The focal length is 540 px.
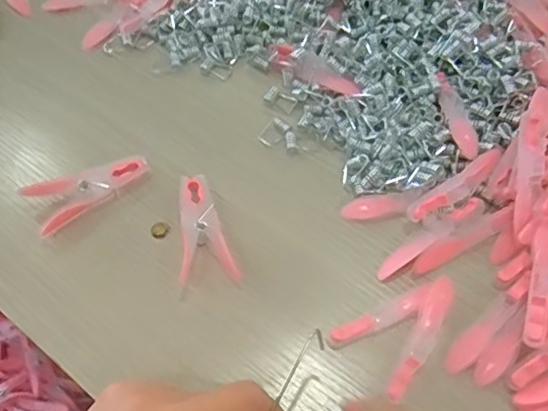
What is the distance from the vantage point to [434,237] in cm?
32.2

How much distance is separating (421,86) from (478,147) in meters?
0.065

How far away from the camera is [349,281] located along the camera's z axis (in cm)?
32.0

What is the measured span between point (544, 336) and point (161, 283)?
20.7cm

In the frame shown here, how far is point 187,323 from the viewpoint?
30.4 cm

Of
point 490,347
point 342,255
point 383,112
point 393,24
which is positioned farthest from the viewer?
point 393,24

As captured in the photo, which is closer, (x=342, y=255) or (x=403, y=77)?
(x=342, y=255)

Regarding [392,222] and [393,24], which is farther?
[393,24]

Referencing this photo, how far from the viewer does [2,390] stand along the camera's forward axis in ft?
2.178

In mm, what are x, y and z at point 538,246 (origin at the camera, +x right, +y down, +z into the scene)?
(148, 23, 308)

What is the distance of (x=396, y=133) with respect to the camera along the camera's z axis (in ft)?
1.190

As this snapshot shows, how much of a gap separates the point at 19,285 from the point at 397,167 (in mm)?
246

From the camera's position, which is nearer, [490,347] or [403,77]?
[490,347]

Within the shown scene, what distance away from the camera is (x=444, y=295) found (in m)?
0.305

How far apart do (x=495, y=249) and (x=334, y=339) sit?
0.116 m

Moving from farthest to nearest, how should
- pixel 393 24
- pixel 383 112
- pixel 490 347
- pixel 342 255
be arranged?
pixel 393 24, pixel 383 112, pixel 342 255, pixel 490 347

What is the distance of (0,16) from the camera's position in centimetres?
44.3

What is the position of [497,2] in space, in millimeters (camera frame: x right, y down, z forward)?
(169, -154, 414)

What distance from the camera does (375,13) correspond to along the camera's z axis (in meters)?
0.426

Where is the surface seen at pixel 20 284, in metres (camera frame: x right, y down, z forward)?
(-0.153, 0.048, 0.325)

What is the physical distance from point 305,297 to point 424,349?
71mm

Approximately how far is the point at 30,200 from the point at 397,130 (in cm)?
24.3

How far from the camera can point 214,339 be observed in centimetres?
30.0
